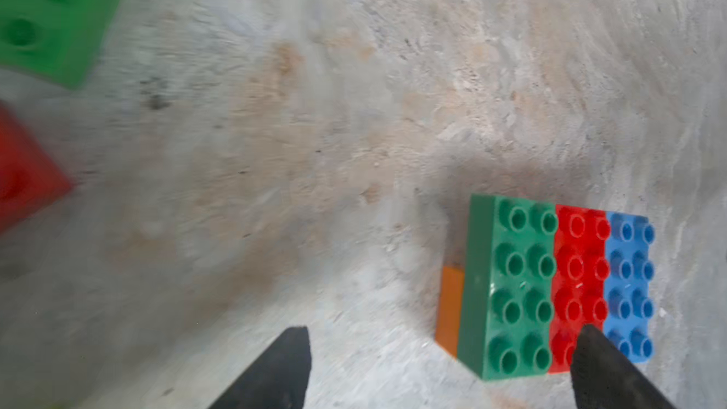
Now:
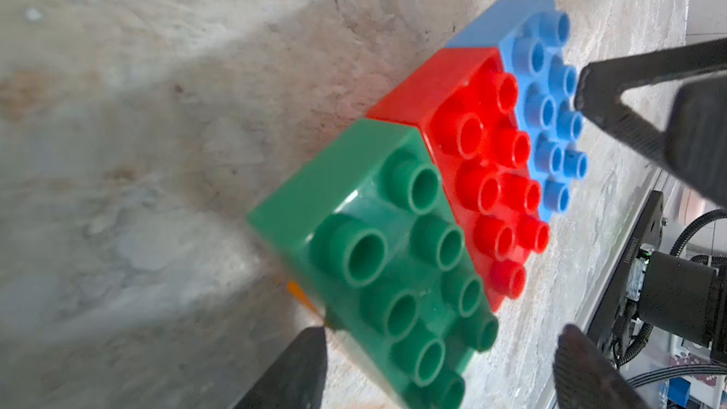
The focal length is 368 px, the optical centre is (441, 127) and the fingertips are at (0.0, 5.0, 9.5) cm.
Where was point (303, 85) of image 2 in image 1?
[466, 183]
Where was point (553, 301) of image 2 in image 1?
[689, 378]
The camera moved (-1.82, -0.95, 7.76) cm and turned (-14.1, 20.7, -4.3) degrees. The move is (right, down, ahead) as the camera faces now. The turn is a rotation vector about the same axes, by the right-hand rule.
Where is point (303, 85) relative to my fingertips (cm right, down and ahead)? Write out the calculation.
In image 1: (466, 183)
Lens distortion: small
Corrected for the turn = (466, 183) rotated by (14.1, -20.7, 4.3) degrees = (329, 88)
Parallax in x = 329 - 303 = 26 px
Pixels from centre = 329 - 441 = -112 px
Depth = (focal length × move right - pixels from centre × move ahead) / parallax = (368 × (-1.82) - (-112) × 7.76) / 26 = (-669.76 - (-869.12)) / 26 = 199.36 / 26 = 7.7 cm
Right of the camera = (x - centre x) × depth / focal length = (303 - 441) × 7.7 / 368 = -2.9 cm
Down from the camera = (y - centre y) × depth / focal length = (85 - 127) × 7.7 / 368 = -0.9 cm
Offset = (right, down, depth) - fingertips = (-2.9, -0.9, 7.7) - (0.0, 5.0, 9.5) = (-2.9, -5.9, -1.8) cm
Is that point where the fingertips would close? no
